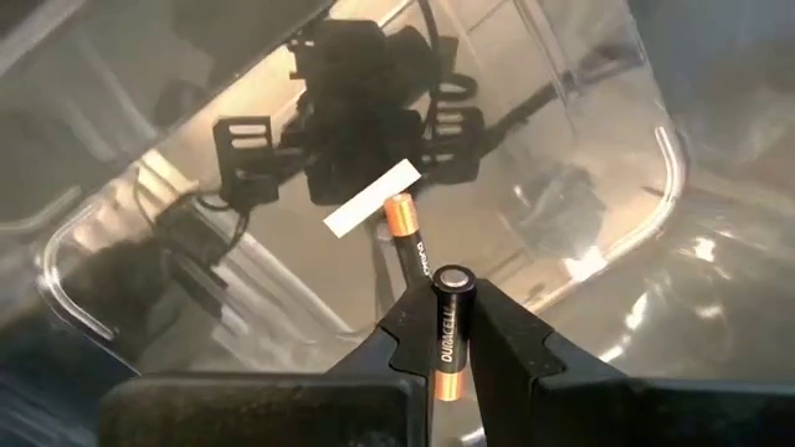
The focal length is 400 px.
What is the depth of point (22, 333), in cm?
15.1
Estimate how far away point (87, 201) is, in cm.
13.6
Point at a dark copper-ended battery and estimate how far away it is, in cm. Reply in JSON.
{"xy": [450, 325], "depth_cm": 9.2}
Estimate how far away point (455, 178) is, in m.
0.15
